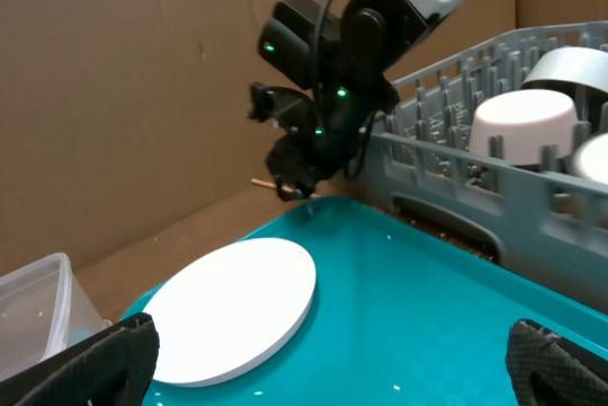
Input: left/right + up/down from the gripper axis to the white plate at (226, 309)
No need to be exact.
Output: Left by 108mm, down by 183mm.
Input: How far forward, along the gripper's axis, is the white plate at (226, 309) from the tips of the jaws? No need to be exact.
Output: ~211mm.
